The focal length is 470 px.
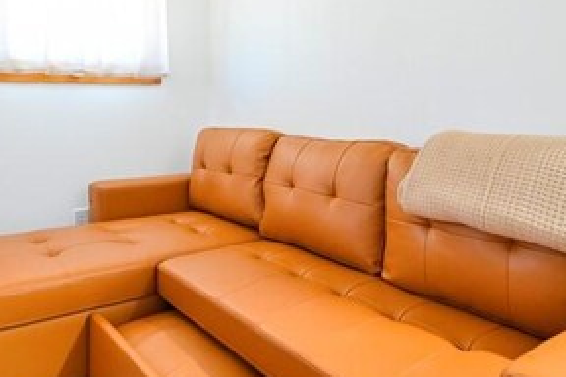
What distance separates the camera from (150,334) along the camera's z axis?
150 cm

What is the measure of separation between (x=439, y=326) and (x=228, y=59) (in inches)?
72.8

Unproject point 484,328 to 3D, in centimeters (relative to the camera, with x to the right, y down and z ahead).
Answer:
(47, 32, 135)

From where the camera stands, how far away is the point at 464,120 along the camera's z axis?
1739 mm

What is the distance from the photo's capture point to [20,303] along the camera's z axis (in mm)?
1397

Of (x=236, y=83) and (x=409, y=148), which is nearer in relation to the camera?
(x=409, y=148)

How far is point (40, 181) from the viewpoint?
2248 mm

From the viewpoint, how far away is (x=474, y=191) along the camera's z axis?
133 cm

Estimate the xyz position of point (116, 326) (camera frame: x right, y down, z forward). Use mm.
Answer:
(-560, 438, 1596)

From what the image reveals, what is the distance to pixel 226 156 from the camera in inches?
87.9

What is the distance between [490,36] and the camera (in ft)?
5.33

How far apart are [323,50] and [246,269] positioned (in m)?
1.09

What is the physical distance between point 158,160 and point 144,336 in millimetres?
1365

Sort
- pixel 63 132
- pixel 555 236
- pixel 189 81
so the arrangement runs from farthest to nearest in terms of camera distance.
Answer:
pixel 189 81 > pixel 63 132 > pixel 555 236

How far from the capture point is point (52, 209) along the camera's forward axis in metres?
2.32

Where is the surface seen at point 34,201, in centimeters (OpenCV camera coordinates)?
(-125, 6, 225)

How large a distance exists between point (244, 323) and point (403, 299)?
485 mm

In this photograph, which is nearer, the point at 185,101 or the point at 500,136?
the point at 500,136

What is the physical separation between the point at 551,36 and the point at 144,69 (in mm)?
1804

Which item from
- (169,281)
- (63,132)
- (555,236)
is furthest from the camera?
(63,132)

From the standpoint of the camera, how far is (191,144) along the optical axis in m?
2.82

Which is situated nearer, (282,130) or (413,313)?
(413,313)

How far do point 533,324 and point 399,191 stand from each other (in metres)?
0.43
